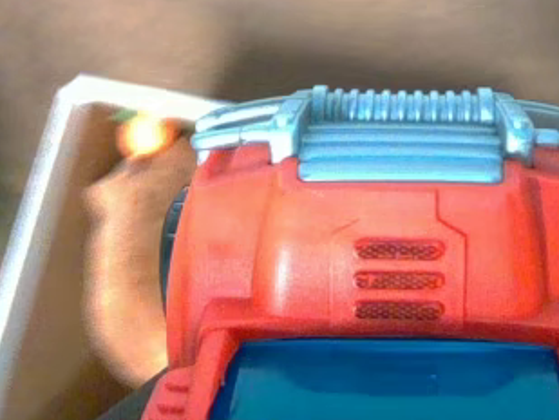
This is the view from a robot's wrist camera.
point 516,404 depth estimate: 6.4 cm.
camera range gap point 102,366 over point 413,419: 26.2 cm.
point 187,413 observed depth: 7.3 cm.
nearer to lens (point 279,238 / point 0,38): Point 279,238.
point 214,31 depth estimate: 36.6 cm.
